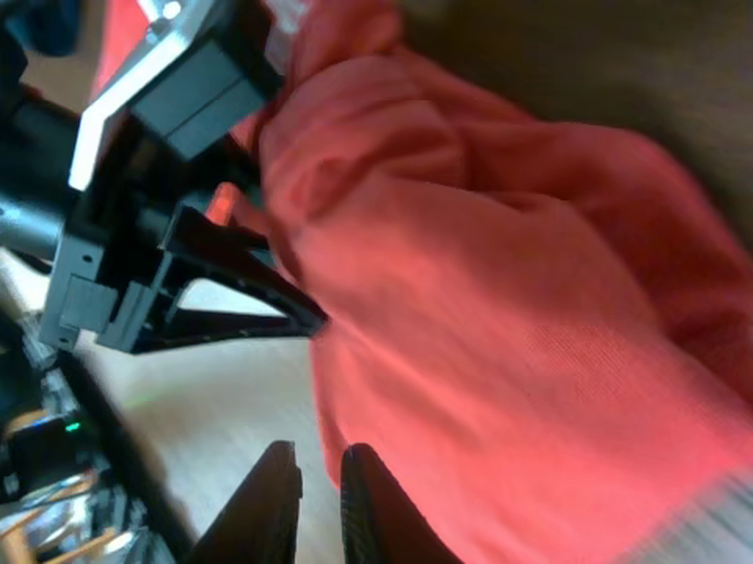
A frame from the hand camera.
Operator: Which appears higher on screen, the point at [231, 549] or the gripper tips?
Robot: the gripper tips
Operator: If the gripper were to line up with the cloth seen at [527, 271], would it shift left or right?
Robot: right
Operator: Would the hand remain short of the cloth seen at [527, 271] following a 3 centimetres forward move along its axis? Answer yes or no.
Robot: yes
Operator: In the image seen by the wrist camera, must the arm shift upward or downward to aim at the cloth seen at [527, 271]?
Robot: up
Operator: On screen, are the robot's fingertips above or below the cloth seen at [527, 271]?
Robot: below
